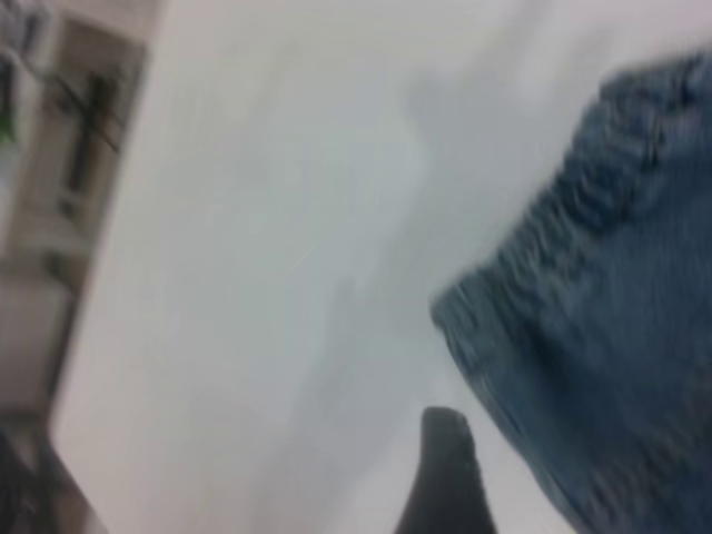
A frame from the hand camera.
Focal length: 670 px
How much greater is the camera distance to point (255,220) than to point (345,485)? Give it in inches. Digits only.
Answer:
4.1
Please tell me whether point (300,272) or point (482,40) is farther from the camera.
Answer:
point (300,272)
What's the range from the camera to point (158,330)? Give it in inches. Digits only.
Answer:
22.6
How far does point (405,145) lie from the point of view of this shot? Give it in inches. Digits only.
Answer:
15.3
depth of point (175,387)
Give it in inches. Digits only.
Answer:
21.3
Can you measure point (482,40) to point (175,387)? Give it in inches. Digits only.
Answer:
13.8
